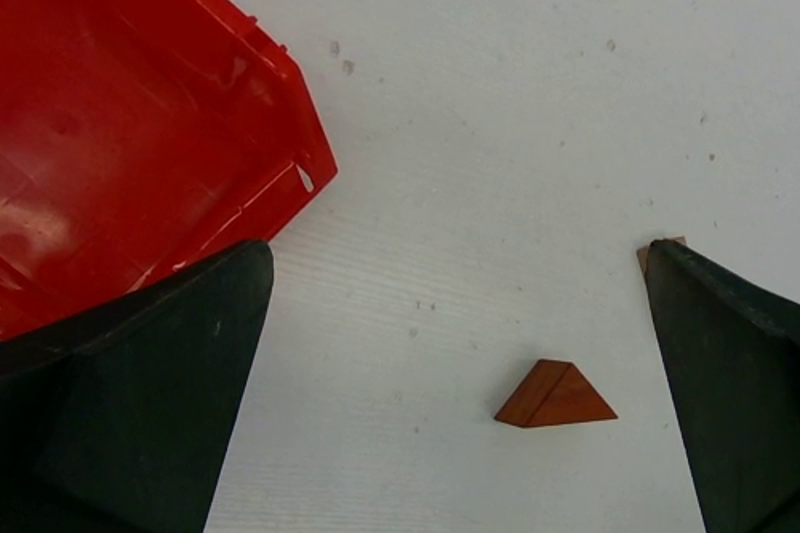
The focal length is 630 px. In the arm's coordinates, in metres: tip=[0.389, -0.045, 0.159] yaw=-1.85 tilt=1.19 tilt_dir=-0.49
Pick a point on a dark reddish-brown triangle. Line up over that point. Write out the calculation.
Dark reddish-brown triangle: at (552, 396)
Spot straight below the gripper: (303, 324)
Gap right in the image ≈ 0.118 m
Gap up in the image ≈ -0.032 m
Image right, in the arm's axes = (cos(yaw), sin(yaw)) = (cos(-1.85), sin(-1.85)) = (-0.276, -0.961)
Image up, in the arm's axes = (-sin(yaw), cos(yaw)) = (0.961, -0.276)
Move = gap right × image right + gap up × image up = 0.118 × (-0.276, -0.961) + (-0.032) × (0.961, -0.276) = (-0.063, -0.105) m
Goal = tip + move = (0.389, -0.045) + (-0.063, -0.105) = (0.326, -0.150) m
Length of the move = √((-0.063)² + (-0.105)²) = 0.122 m
Lined up to begin with (within 0.02 m)? 0.122 ≥ 0.02, so no
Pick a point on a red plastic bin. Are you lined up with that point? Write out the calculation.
Red plastic bin: at (144, 135)
Spot straight below the gripper: (303, 324)
Gap right in the image ≈ -0.076 m
Gap up in the image ≈ 0.075 m
Image right, in the arm's axes = (cos(yaw), sin(yaw)) = (cos(-1.85), sin(-1.85)) = (-0.276, -0.961)
Image up, in the arm's axes = (-sin(yaw), cos(yaw)) = (0.961, -0.276)
Move = gap right × image right + gap up × image up = -0.076 × (-0.276, -0.961) + 0.075 × (0.961, -0.276) = (0.093, 0.052) m
Goal = tip + move = (0.389, -0.045) + (0.093, 0.052) = (0.482, 0.007) m
Length of the move = √(0.093² + 0.052²) = 0.107 m
Lined up (within 0.02 m)? 0.107 ≥ 0.02, so no
